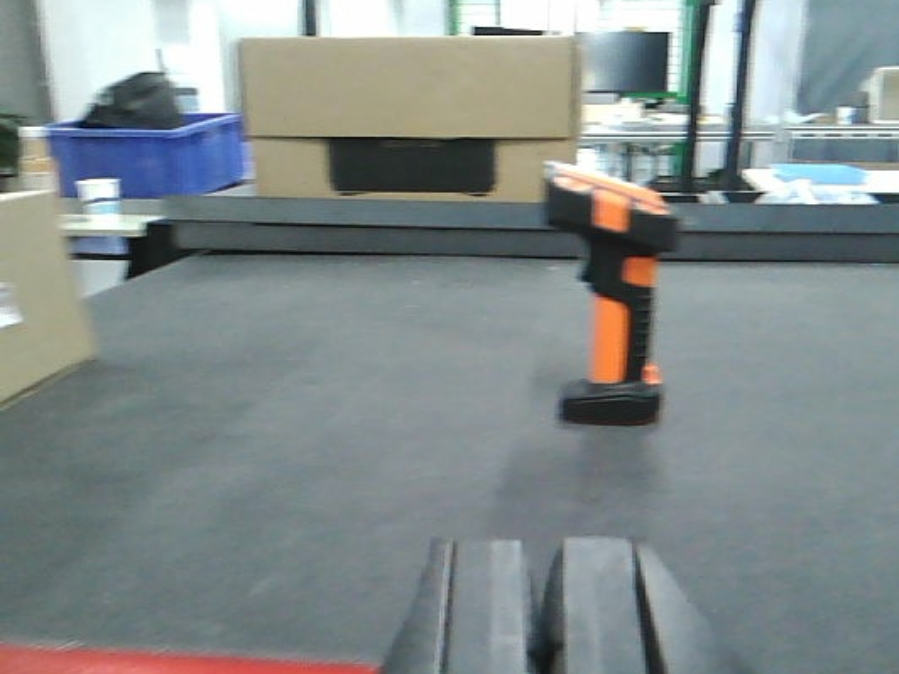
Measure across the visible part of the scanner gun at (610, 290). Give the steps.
Actual span ≈ 17.0 cm
Edge pixels: (610, 178), (610, 424)
Apparent span = 424 - 178 = 246 px
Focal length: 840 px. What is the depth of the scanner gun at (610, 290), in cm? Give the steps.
Depth = focal length · actual span / apparent span = 840 · 17.0 / 246 = 58.0 cm
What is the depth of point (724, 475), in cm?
53.0
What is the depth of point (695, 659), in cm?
8.9
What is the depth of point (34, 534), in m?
0.463
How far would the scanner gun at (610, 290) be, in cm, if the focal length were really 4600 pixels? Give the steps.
Depth = focal length · actual span / apparent span = 4600 · 17.0 / 246 = 317.9 cm
